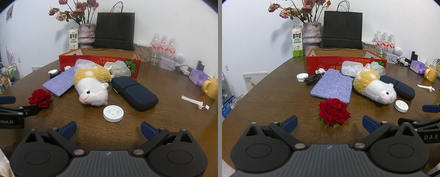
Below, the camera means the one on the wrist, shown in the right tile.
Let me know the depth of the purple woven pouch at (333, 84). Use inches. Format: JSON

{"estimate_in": 10.5}

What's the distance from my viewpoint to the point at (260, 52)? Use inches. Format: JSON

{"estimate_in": 29.9}

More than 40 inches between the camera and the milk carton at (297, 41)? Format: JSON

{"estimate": false}

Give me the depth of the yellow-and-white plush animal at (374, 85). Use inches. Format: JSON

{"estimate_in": 8.9}

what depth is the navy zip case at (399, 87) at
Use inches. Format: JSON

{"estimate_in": 10.3}

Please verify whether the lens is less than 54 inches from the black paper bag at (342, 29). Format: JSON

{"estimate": true}

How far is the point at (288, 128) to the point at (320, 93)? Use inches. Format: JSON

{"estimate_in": 5.6}

